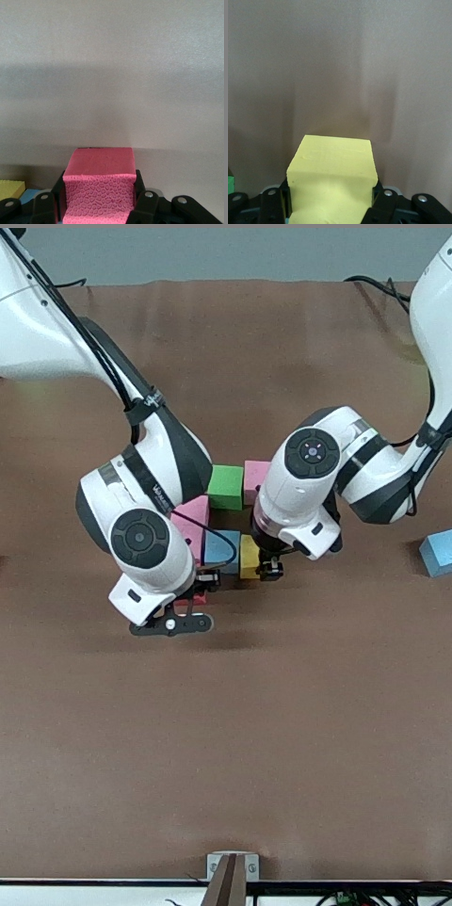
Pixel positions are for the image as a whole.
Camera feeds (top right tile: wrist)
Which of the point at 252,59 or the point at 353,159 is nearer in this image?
the point at 353,159

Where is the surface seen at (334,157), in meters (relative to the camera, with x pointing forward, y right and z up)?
(0.133, -0.004, -0.034)

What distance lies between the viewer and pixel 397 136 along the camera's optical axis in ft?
0.55

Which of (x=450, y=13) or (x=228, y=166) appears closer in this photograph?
(x=450, y=13)

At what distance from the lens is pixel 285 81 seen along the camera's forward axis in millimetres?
159

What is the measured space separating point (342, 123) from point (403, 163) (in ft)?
0.24

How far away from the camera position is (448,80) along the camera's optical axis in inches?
5.96

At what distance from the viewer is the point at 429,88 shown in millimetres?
154

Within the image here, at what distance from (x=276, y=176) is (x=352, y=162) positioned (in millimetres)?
101

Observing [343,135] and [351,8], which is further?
[343,135]

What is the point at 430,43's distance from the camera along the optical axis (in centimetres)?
14.4

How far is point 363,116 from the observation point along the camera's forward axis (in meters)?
0.17

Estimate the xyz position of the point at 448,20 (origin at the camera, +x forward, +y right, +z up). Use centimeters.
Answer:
(13.8, 8.5, 7.2)

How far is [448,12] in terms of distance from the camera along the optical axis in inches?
5.38

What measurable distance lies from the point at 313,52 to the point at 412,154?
0.432 feet

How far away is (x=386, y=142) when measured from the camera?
0.562 feet

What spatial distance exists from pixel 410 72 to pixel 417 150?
0.07 m
